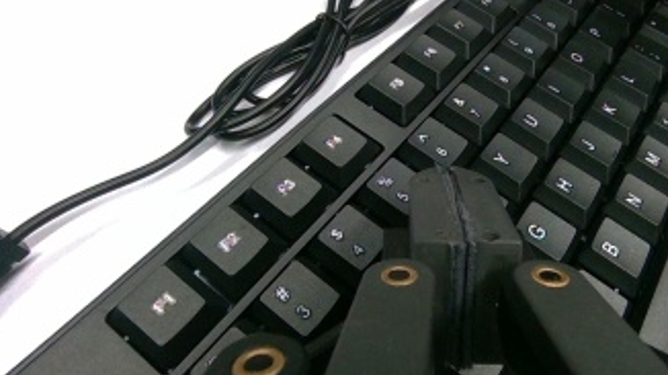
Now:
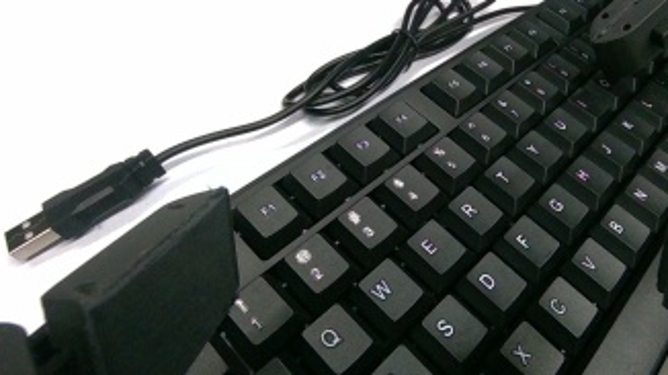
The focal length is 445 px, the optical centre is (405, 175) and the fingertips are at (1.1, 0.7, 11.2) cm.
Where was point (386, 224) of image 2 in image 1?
[325, 295]
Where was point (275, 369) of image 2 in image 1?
out of view
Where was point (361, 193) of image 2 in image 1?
[288, 256]
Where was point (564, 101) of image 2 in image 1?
[533, 88]
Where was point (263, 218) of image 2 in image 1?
[157, 317]
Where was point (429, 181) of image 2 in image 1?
[376, 224]
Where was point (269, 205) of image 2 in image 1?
[164, 296]
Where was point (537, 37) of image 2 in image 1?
[493, 7]
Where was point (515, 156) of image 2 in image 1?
[481, 170]
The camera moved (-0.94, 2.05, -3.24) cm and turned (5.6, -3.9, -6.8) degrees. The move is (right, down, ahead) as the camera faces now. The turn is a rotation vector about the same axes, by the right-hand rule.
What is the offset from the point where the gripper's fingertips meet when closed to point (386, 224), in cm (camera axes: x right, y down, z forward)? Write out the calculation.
In image 1: (325, 295)
Lens distortion: small
Without the rotation = (325, 295) rotated by (-5.6, 3.9, 6.8) degrees = (337, 332)
Disparity in y = 332 - 224 = 108 px
Pixels from centre = 332 - 175 = 157 px
Depth = (focal length * move down - pixels from centre * move ahead) / disparity = (445 * 2.05 - 157 * (-3.24)) / 108 = (912.25 - (-508.68)) / 108 = 1420.93 / 108 = 13.2 cm
Right of the camera = (x - centre x) * depth / focal length = (386 - 405) * 13.2 / 445 = -0.6 cm
Down from the camera = (y - centre y) * depth / focal length = (224 - 175) * 13.2 / 445 = 1.5 cm
Offset = (right, down, depth) - fingertips = (-0.6, 1.5, 13.2) - (1.1, 0.7, 11.2) = (-1.7, 0.8, 2.0) cm
Would closing now pinch that exact spot? no
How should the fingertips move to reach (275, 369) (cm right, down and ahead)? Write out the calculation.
In image 1: out of view, so can't triangulate
Estimated depth ~ 10.3 cm
Right of the camera = (x - centre x) * depth / focal length = (275 - 405) * 10.3 / 445 = -3.0 cm
Down from the camera = (y - centre y) * depth / focal length = (369 - 175) * 10.3 / 445 = 4.5 cm
Offset = (right, down, depth) - fingertips = (-3.0, 4.5, 10.3) - (1.1, 0.7, 11.2) = (-4.1, 3.8, -0.9) cm
Would closing now pinch that exact spot? no
